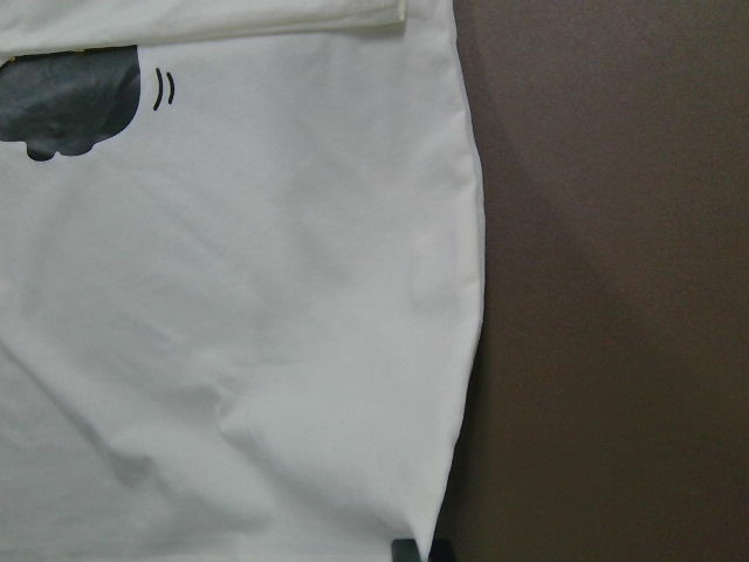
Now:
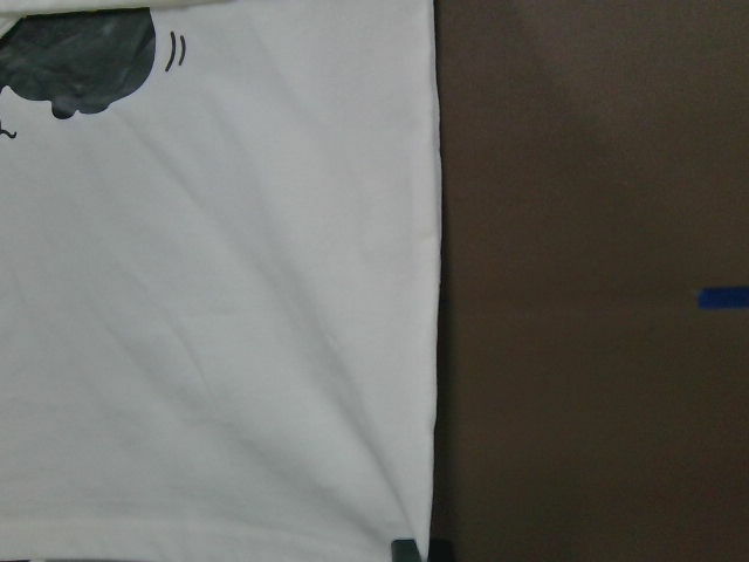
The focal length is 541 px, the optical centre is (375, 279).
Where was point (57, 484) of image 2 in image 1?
out of view
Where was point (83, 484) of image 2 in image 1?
out of view
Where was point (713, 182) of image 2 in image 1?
out of view
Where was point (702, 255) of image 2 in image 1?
out of view
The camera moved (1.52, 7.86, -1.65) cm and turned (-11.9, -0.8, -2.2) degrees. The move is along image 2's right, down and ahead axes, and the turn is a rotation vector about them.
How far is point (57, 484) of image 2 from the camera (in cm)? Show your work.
Match in image 1: out of view, so can't triangulate
Depth ≈ 29.6 cm
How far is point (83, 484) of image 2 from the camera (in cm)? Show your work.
Match in image 1: out of view, so can't triangulate
Depth ≈ 29.5 cm
